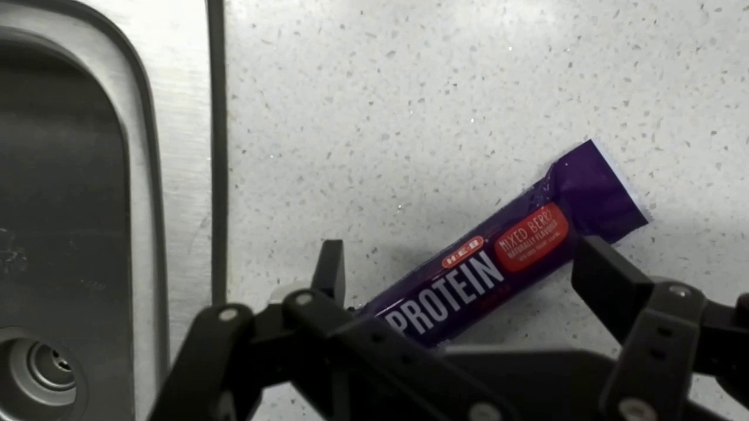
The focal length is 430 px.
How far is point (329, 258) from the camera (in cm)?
14.3
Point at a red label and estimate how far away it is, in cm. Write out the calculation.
Position in the image: (531, 238)
Edge pixels: (500, 262), (564, 215)
Size in the image = √((564 − 500)² + (262 − 215)²) = 79 px
Actual size ≈ 3.5 cm
Distance from the camera = focal length × actual size ÷ size in the image = 430 × 3.5 ÷ 79 = 19.1 cm
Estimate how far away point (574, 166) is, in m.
0.189
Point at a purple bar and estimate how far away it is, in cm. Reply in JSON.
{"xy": [578, 203], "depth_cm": 18.9}
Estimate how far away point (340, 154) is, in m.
0.203
